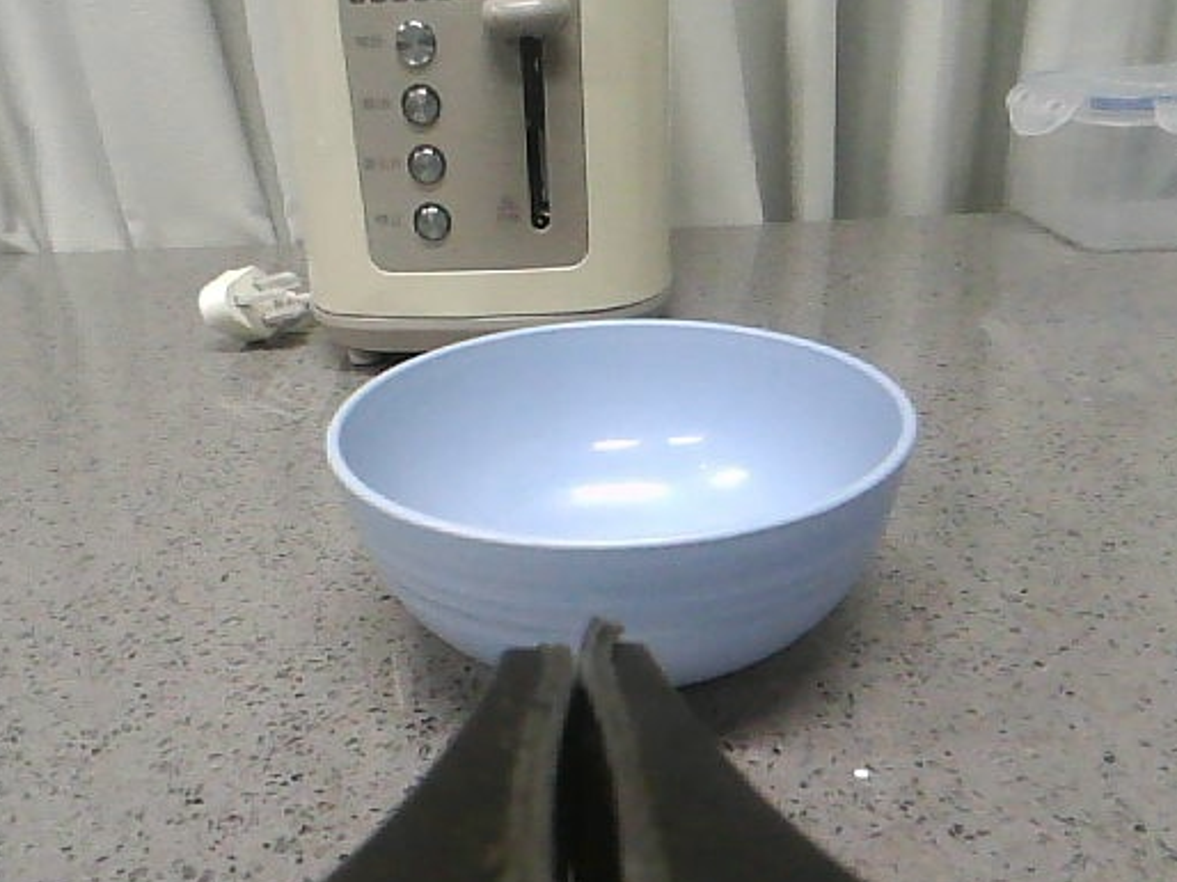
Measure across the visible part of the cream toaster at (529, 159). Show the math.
True span: about 14.1 cm
Endpoints: (293, 161), (666, 158)
Span in pixels = sqrt((666 - 293)^2 + (161 - 158)^2) = 373 px
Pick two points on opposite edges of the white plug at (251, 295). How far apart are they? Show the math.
True span: about 3.4 cm
Endpoints: (246, 266), (261, 342)
Span in pixels = sqrt((261 - 246)^2 + (342 - 266)^2) = 77 px
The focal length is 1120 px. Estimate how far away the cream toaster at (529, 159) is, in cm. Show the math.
Depth = focal length * true span / span in pixels = 1120 * 14.1 / 373 = 42.3 cm
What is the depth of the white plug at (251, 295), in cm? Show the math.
Depth = focal length * true span / span in pixels = 1120 * 3.4 / 77 = 49.5 cm
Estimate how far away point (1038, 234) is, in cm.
61.5
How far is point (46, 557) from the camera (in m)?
0.328
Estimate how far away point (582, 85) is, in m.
0.398
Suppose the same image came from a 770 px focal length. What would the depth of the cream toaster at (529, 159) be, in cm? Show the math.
Depth = focal length * true span / span in pixels = 770 * 14.1 / 373 = 29.1 cm
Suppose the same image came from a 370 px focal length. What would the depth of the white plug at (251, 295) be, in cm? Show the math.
Depth = focal length * true span / span in pixels = 370 * 3.4 / 77 = 16.3 cm
